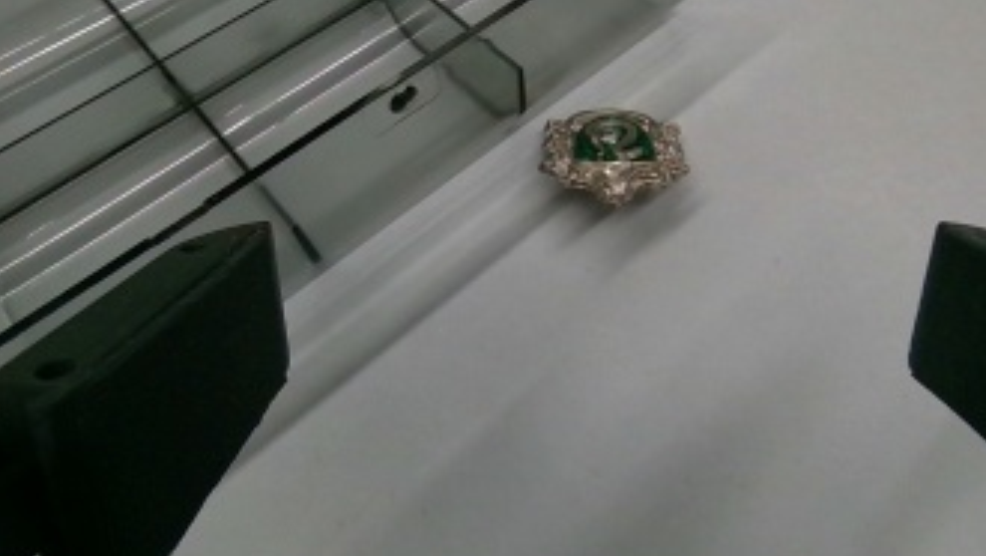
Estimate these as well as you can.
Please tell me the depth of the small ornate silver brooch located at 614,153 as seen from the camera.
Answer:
Roughly 14.9 cm.
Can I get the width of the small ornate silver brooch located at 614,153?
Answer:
Probably around 3.2 cm.
